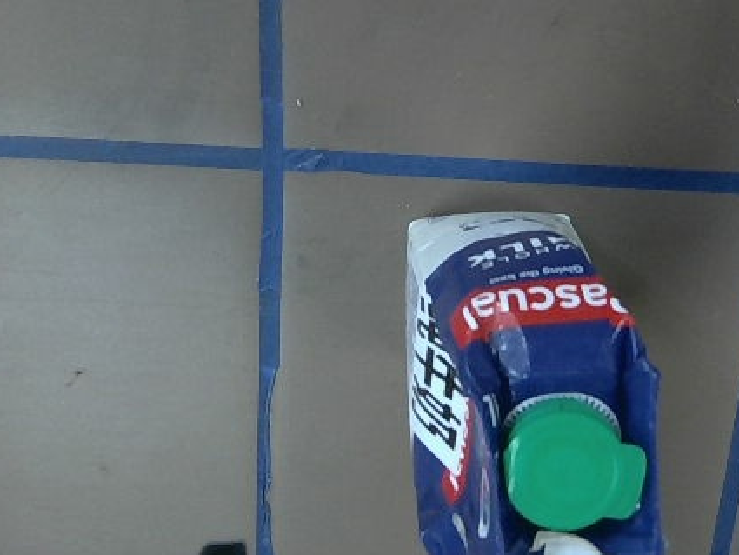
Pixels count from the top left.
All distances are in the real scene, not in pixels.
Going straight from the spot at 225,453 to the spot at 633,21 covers twenty-eight centimetres.
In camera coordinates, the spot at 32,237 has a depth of thirty-nine centimetres.
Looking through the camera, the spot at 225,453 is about forty-one centimetres away.
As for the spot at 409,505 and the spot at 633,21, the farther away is the spot at 409,505.
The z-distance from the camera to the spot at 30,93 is thirty-seven centimetres.
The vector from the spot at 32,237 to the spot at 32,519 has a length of fifteen centimetres.
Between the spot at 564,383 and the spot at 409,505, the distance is twenty-three centimetres.
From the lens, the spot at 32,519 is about forty-three centimetres away.
